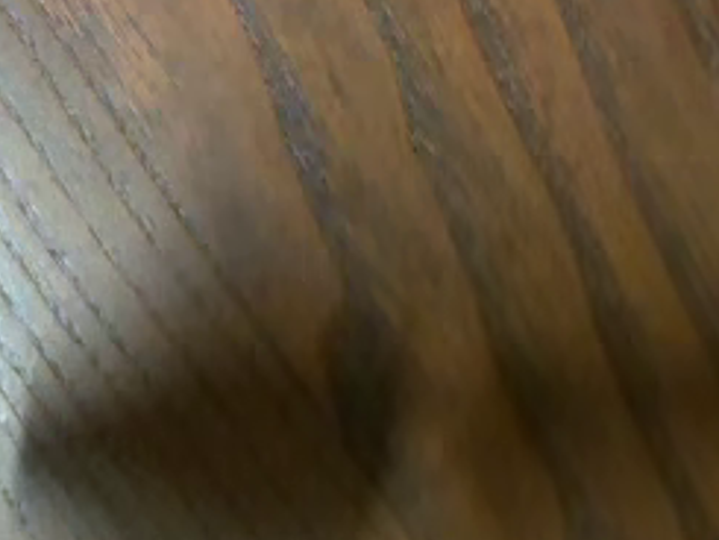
Input: Camera-to-pixel 620,186 range? (in centimeters)
Output: 12.4 centimeters
Input: Give me the depth of pixel 356,80. (in centimeters)
Output: 11.8 centimeters
Input: camera to pixel 318,356 distance pls
(in centimeters)
Output: 12.3 centimeters
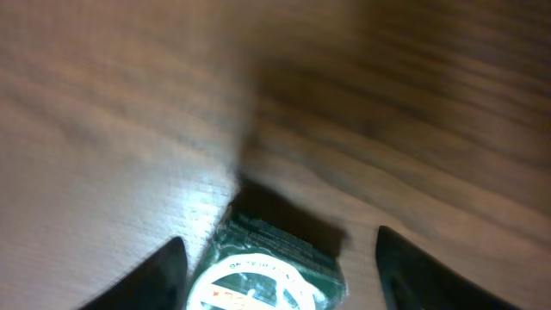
Input: Camera-to-pixel 436,270 range? (in centimeters)
Output: 6.5 centimeters
Input: Give me the depth of pixel 125,211. (in centimeters)
Output: 14.2 centimeters
Input: camera to pixel 426,163 distance pls
(in centimeters)
Output: 13.8 centimeters
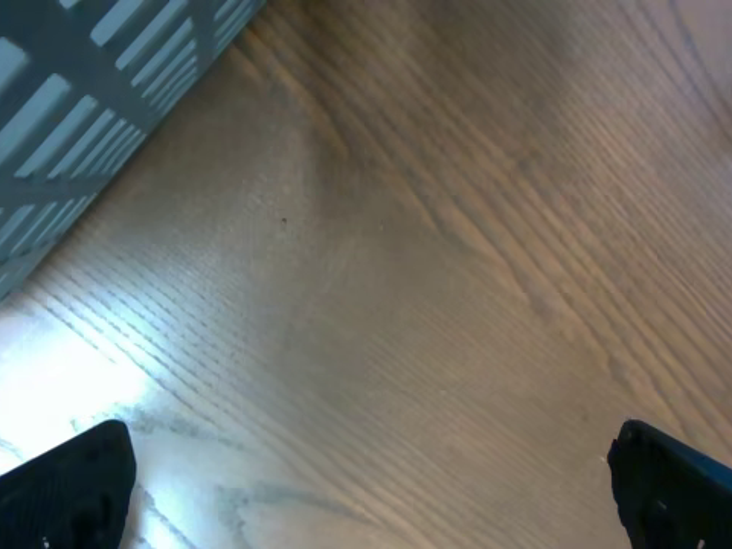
Input: Camera-to-pixel 430,424 range? (in centimeters)
Output: 33.8 centimeters
Input: Give me the depth of pixel 531,116. (in centimeters)
Output: 32.7 centimeters
Input: camera to pixel 75,144 distance pls
(in centimeters)
Output: 16.7 centimeters
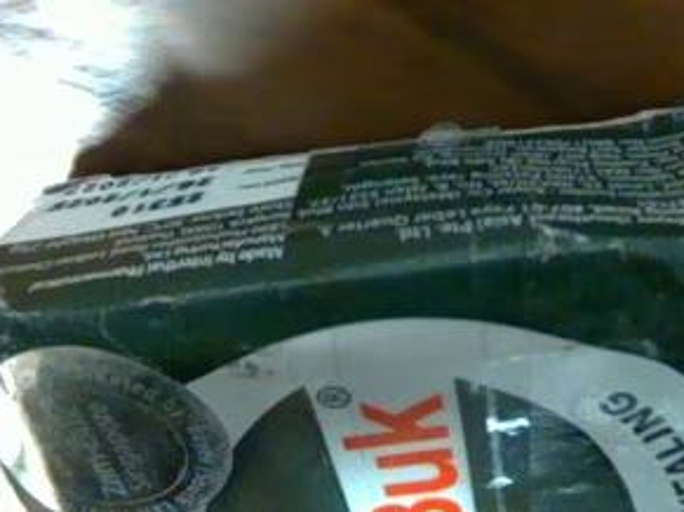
Input: Camera-to-pixel 76,388 range? (in centimeters)
Output: 5.7 centimeters
Input: Give me the depth of pixel 278,62. (in centimeters)
Output: 6.6 centimeters
Input: camera to pixel 283,189 distance pls
(in centimeters)
Output: 6.3 centimeters
